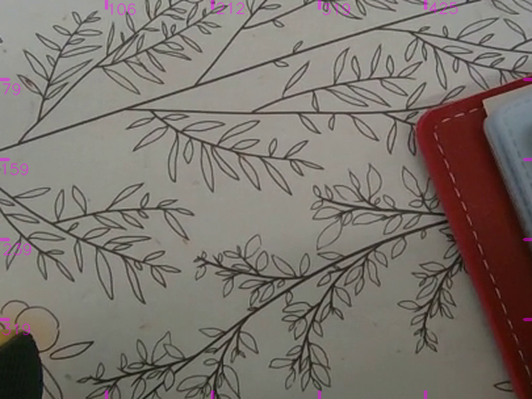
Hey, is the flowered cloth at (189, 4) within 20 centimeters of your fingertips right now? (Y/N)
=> Y
